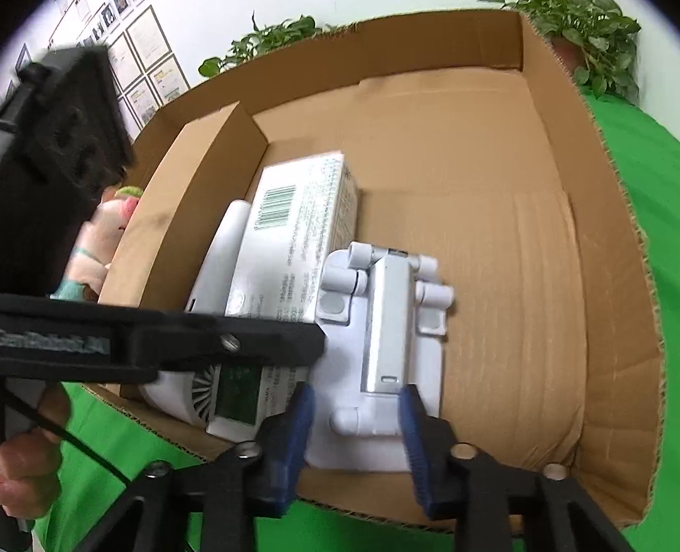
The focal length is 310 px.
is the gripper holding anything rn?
It doesn't look like it's gripping anything; the jaws are open in front of the white folding item.
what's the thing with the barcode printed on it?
It's a mostly white product box with small printed text.
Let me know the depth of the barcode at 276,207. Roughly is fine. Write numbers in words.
Twenty-one centimetres
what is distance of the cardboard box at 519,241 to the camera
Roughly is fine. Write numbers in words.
Seventeen centimetres
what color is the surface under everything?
It's a bright green surface.
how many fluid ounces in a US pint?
16 fl oz
